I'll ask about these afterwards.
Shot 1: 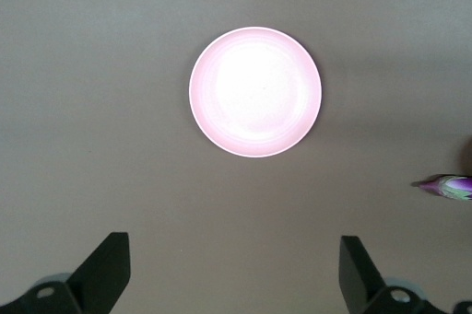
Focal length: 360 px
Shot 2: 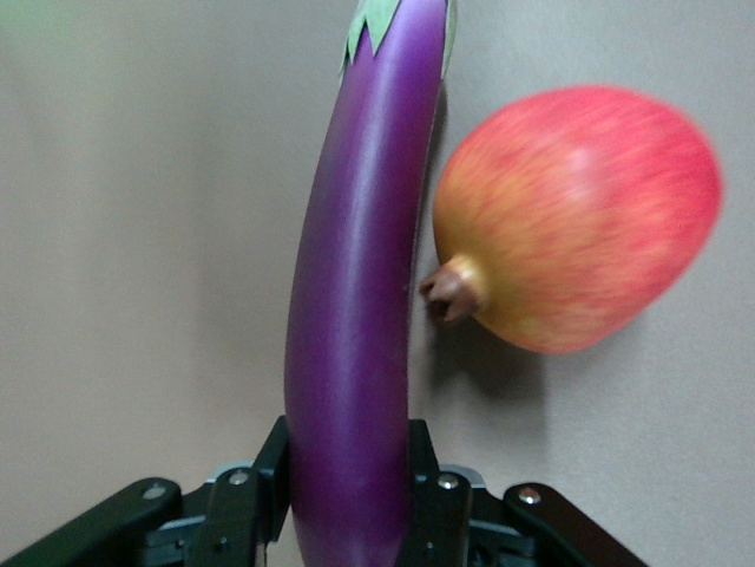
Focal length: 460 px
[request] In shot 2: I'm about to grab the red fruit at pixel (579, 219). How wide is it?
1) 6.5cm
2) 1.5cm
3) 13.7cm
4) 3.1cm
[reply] 1
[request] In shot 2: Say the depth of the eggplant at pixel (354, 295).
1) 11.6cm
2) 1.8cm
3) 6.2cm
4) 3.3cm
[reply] 1
